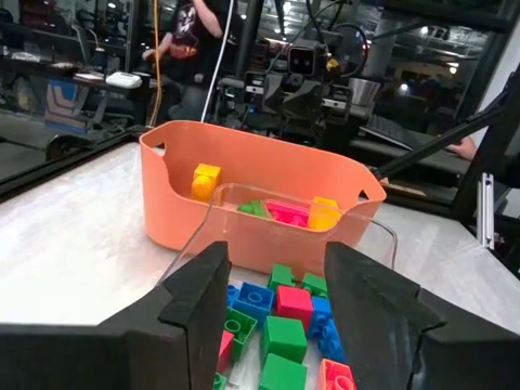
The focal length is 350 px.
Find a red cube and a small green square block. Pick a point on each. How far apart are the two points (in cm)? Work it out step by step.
Red cube: at (293, 302), depth ≈ 31.8 cm
Small green square block: at (281, 277), depth ≈ 35.1 cm
Gap in the image plane ≈ 1.7 cm
Depth gap = 35.1 − 31.8 = 3.3 cm
Straight-line distance = √(gap in the image plane² + depth gap²) = √(1.7² + 3.3²) = 3.7 cm
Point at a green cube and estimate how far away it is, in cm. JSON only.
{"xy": [239, 324], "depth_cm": 29.1}
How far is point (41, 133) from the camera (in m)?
3.46
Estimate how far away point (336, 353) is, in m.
0.29
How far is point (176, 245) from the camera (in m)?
0.41
